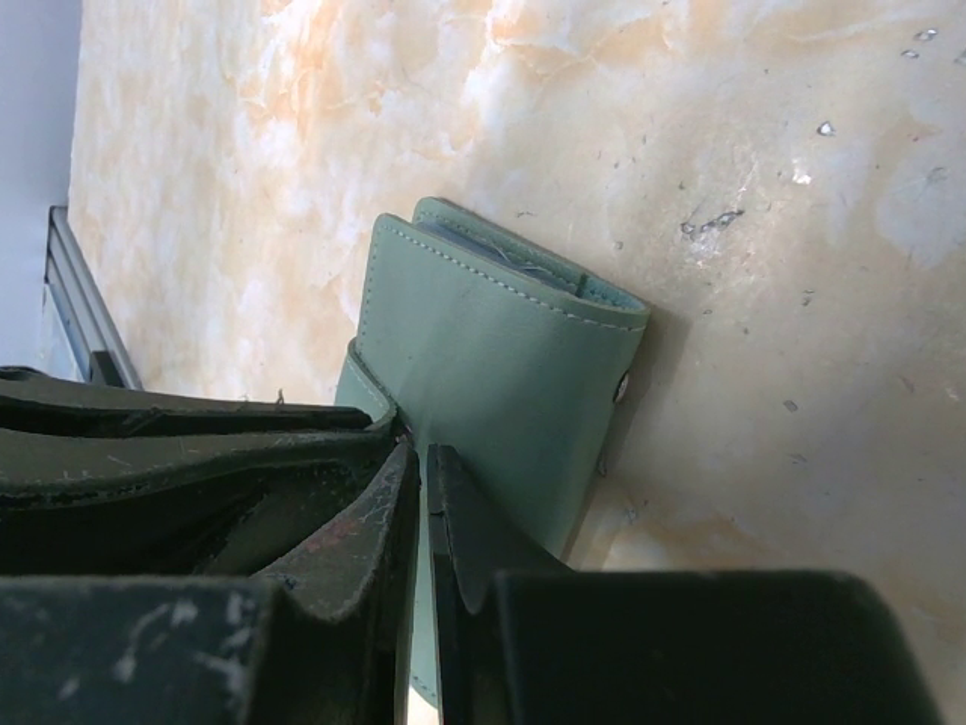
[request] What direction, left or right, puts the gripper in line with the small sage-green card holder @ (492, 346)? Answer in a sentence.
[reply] With respect to the fingers, the small sage-green card holder is located on the right.
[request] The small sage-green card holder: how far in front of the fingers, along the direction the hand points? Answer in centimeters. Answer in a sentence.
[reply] Only counting the approach direction, the small sage-green card holder is forward of the fingertip plane by 1.1 centimetres.
